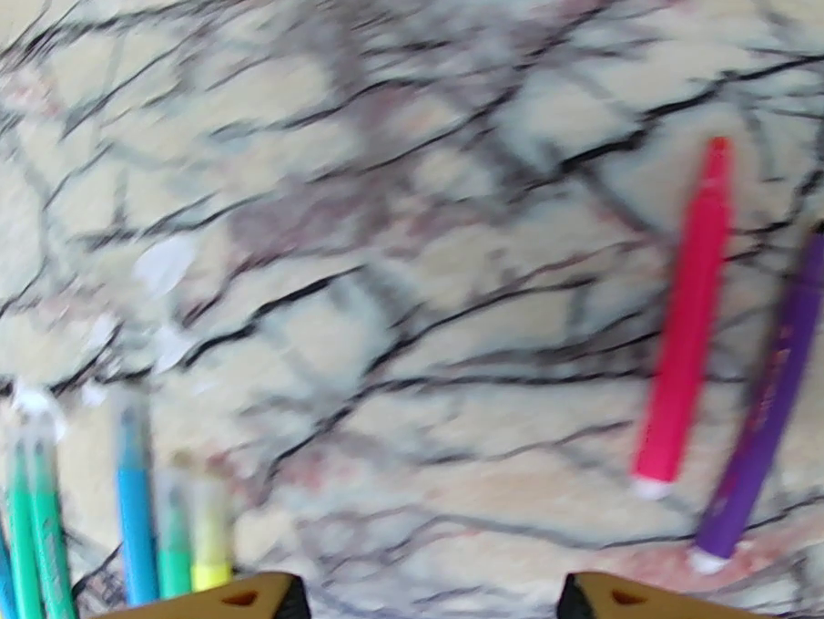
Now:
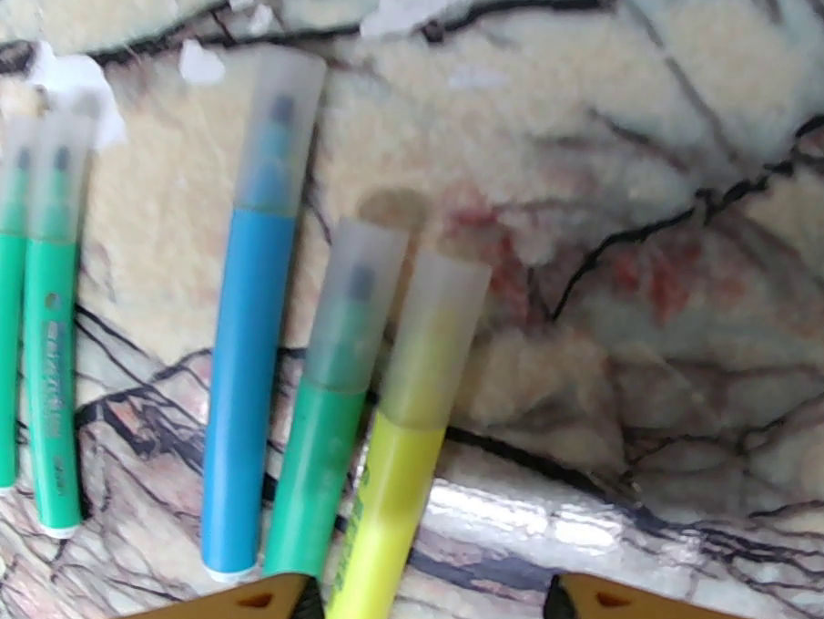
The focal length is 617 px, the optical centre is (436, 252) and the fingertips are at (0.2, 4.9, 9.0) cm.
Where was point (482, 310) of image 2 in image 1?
[228, 504]
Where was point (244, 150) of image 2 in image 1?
[116, 439]
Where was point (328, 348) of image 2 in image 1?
[166, 532]
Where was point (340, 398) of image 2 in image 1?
[177, 554]
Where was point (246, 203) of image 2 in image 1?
[121, 467]
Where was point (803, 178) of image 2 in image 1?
[375, 398]
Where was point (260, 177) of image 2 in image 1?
[124, 453]
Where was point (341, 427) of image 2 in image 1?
[181, 568]
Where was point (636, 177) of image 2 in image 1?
[285, 421]
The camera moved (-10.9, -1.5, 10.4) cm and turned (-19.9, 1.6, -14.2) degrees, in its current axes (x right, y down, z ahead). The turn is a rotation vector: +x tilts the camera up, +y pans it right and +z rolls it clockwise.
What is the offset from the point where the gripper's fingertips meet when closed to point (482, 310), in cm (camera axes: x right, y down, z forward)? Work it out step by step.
Match in image 1: (228, 504)
Lens distortion: too large to triangulate
Depth by eye ≈ 13.0 cm
Right of the camera = (x - centre x) * depth / focal length = (482 - 436) * 13.0 / 617 = 1.0 cm
Down from the camera = (y - centre y) * depth / focal length = (310 - 252) * 13.0 / 617 = 1.2 cm
Offset = (right, down, depth) - fingertips = (1.0, 1.2, 13.0) - (0.2, 4.9, 9.0) = (0.8, -3.7, 4.0) cm
Would the fingertips close on that exact spot? no
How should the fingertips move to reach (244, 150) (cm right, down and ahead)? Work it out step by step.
Match in image 1: (116, 439)
Lens distortion: too large to triangulate
Depth by eye ≈ 13.0 cm
Right of the camera ≈ -4.3 cm
Down from the camera ≈ -2.2 cm
Offset = (right, down, depth) - fingertips = (-4.3, -2.2, 13.0) - (0.2, 4.9, 9.0) = (-4.5, -7.1, 4.0) cm
Would the fingertips close on that exact spot? no
